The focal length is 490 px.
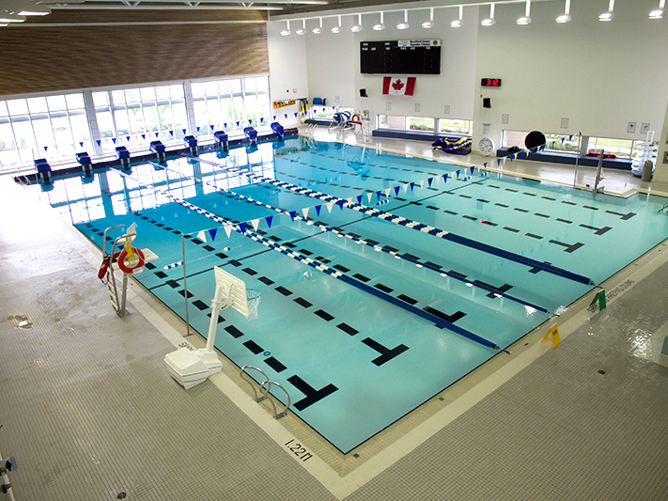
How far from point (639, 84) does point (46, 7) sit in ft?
41.8

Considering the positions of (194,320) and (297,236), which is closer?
(194,320)

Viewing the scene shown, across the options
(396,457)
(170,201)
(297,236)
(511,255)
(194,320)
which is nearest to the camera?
(396,457)

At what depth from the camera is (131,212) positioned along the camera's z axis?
11385 mm

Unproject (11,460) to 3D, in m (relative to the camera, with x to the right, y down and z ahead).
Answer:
(-1.99, 1.29, 3.05)

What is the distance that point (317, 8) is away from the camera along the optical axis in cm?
1672

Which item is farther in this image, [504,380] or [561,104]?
[561,104]

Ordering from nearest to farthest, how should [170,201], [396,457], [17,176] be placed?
[396,457] < [170,201] < [17,176]

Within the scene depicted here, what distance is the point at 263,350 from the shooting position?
5965 mm

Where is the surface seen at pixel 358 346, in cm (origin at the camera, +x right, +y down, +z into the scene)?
(30, 116, 598)

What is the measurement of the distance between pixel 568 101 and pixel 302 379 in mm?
11720

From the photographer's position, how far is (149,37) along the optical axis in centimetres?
1682

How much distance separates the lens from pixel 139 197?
12.6 meters

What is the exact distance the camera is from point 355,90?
18.9m

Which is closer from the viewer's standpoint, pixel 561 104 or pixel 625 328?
pixel 625 328

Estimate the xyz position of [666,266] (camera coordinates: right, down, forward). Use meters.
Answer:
(5.17, 0.25, 7.60)

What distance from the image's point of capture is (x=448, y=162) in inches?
583

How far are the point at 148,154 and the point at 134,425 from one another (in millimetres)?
14242

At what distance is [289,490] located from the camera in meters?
3.87

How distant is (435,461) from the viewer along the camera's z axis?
13.4ft

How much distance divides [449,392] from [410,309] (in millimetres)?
1792

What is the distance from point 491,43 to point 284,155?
7.26 metres

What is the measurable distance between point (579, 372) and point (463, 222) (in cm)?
505
